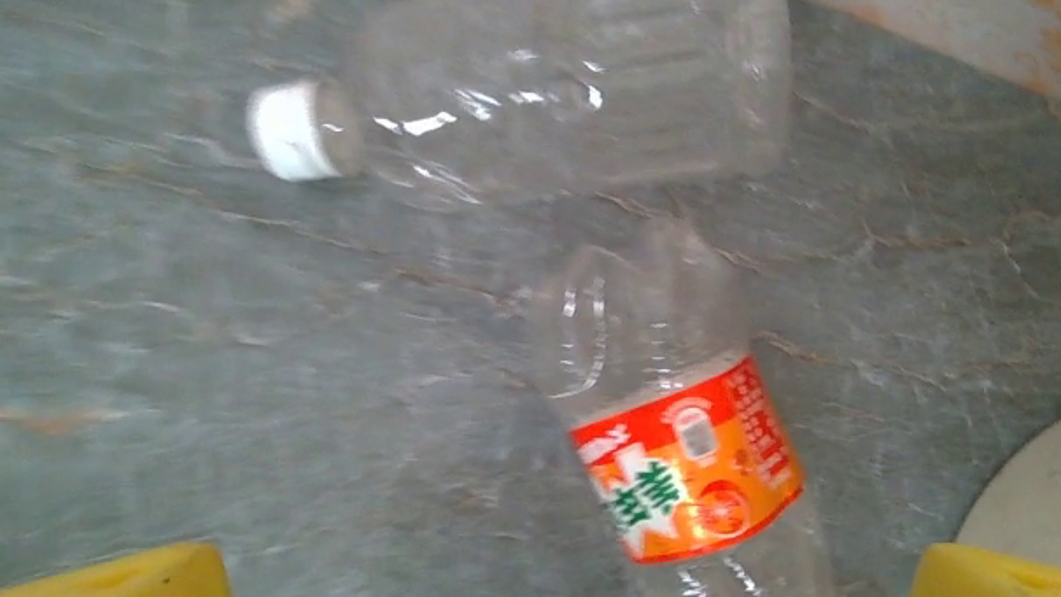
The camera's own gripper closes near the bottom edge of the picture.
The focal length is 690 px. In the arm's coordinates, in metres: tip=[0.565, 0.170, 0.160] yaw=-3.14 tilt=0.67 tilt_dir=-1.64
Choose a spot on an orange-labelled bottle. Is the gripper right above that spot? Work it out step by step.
Orange-labelled bottle: at (687, 482)
Where the gripper would land: (544, 511)
Error right in the image: about 0.035 m
Error up in the image: about 0.010 m
Image right, in the arm's axes = (cos(yaw), sin(yaw)) = (cos(-3.14), sin(-3.14)) = (-1.000, -0.002)
Image up, in the arm's axes = (-sin(yaw), cos(yaw)) = (0.002, -1.000)
Move = error right * image right + error up * image up = 0.035 * (-1.000, -0.002) + 0.010 * (0.002, -1.000) = (-0.035, -0.010) m
Target = tip + move = (0.565, 0.170) + (-0.035, -0.010) = (0.530, 0.160) m
Distance to move = sqrt((-0.035)^2 + (-0.010)^2) = 0.036 m
Lined up (within 0.02 m)? 0.036 >= 0.02, so no
